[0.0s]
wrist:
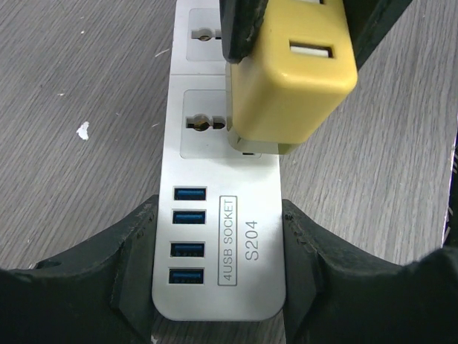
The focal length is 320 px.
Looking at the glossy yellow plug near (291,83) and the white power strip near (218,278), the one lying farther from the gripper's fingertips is the glossy yellow plug.
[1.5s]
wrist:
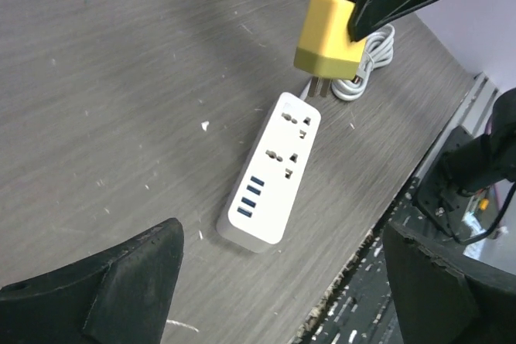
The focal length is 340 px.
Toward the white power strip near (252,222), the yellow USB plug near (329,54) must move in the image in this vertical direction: down.
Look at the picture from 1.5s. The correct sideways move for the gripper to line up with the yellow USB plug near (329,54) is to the right.
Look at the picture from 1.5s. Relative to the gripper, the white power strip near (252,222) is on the left.
